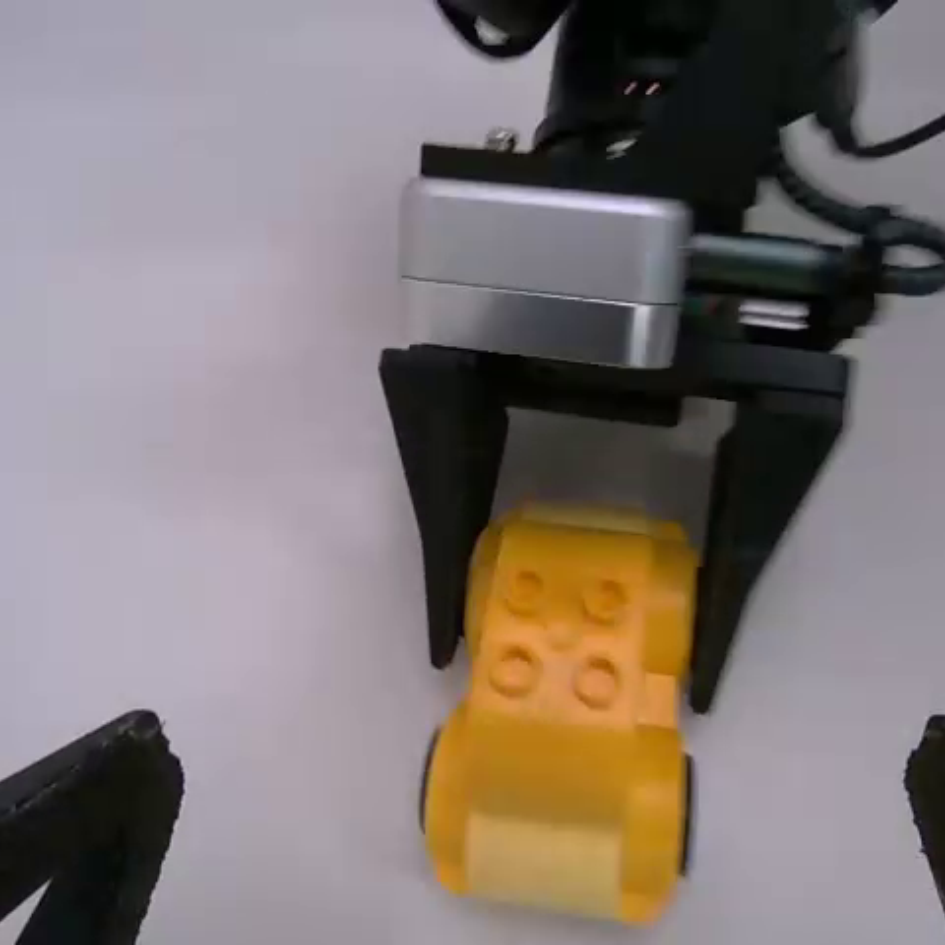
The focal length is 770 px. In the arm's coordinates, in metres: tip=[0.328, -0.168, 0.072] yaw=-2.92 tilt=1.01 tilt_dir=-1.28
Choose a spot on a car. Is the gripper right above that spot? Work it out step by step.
Car: pixel (577, 680)
Spot straight below the gripper: (580, 832)
Gap right in the picture: about 0.001 m
Gap up in the picture: about 0.028 m
Picture right, in the arm's axes = (cos(yaw), sin(yaw)) = (cos(-2.92), sin(-2.92)) = (-0.976, -0.220)
Picture up, in the arm's axes = (-sin(yaw), cos(yaw)) = (0.220, -0.976)
Move = gap right * picture right + gap up * picture up = 0.001 * (-0.976, -0.220) + 0.028 * (0.220, -0.976) = (0.005, -0.028) m
Target = tip + move = (0.328, -0.168) + (0.005, -0.028) = (0.333, -0.196) m
Distance to move = sqrt(0.005^2 + (-0.028)^2) = 0.028 m
Lined up (within 0.02 m)? 0.028 >= 0.02, so no
